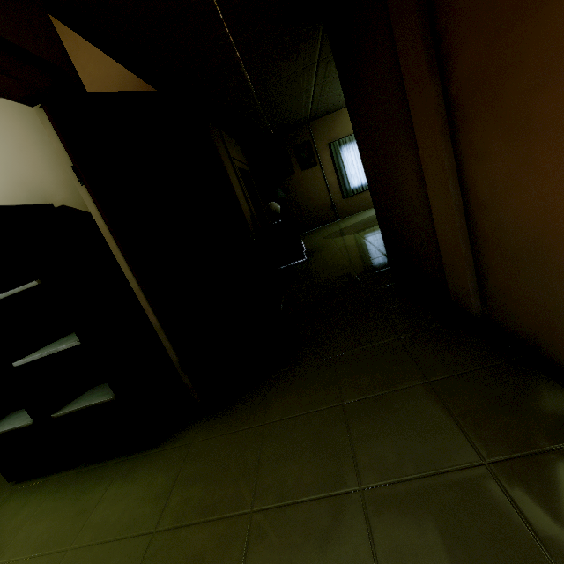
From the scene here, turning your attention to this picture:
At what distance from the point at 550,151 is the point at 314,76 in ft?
15.2

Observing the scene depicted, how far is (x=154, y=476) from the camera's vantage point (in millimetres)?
1670

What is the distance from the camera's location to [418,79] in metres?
1.54

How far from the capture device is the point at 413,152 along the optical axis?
6.61 ft

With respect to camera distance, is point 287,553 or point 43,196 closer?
point 287,553

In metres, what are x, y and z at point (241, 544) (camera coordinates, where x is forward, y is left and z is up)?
(1.16, 0.16, -1.07)

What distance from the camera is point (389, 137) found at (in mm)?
2354

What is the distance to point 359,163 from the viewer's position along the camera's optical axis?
7.98 metres

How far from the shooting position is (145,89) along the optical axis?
180 inches

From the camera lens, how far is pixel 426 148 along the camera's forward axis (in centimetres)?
170

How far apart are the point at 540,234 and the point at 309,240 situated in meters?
6.09

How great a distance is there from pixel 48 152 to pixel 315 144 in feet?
24.1

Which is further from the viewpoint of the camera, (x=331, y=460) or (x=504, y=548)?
(x=331, y=460)

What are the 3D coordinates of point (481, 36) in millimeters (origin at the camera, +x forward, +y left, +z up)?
(1097, -776, 954)

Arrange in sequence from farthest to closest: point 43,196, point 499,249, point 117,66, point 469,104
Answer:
point 117,66
point 43,196
point 499,249
point 469,104

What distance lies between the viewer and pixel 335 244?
5641mm

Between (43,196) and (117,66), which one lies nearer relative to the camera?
(43,196)

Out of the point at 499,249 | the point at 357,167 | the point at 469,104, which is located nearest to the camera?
the point at 469,104

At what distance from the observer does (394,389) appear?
5.34ft

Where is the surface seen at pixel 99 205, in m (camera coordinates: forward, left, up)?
(1.60, 1.04, 0.43)

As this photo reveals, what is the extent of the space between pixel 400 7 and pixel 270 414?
2.41 meters

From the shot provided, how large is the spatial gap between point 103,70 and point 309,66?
3.30 m

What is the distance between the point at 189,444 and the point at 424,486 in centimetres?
137
